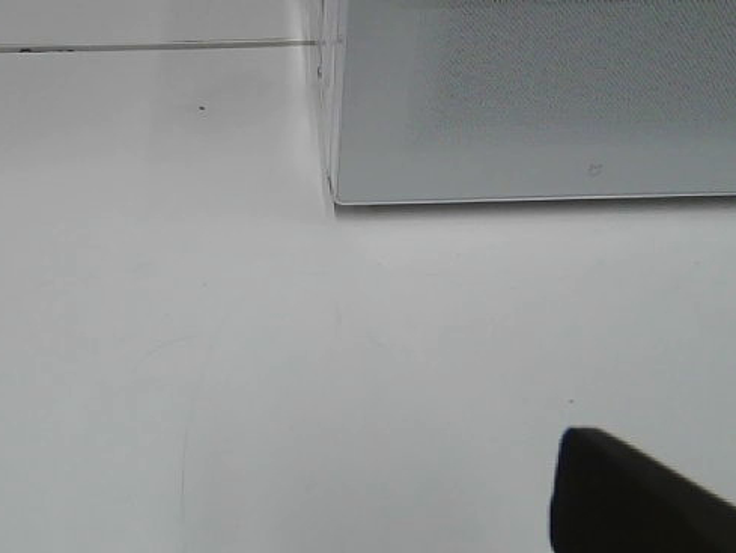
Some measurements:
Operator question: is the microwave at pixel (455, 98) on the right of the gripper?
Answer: Yes
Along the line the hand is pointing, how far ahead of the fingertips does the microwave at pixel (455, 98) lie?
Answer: Approximately 37.7 centimetres
